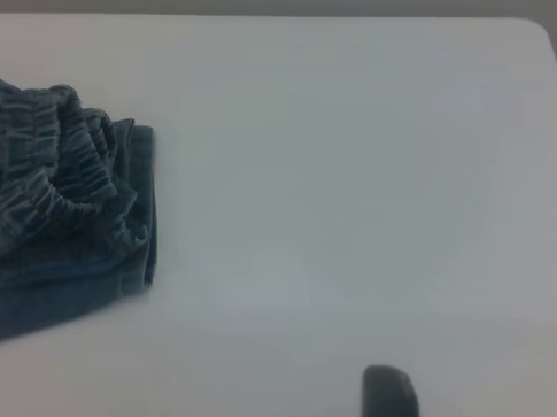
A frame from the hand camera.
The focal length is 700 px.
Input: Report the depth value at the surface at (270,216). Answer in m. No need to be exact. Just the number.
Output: 0.58
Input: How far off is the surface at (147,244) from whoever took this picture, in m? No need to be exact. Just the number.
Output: 0.54
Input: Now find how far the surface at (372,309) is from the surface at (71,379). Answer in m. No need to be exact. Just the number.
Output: 0.22
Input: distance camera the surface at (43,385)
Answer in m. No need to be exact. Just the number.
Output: 0.49
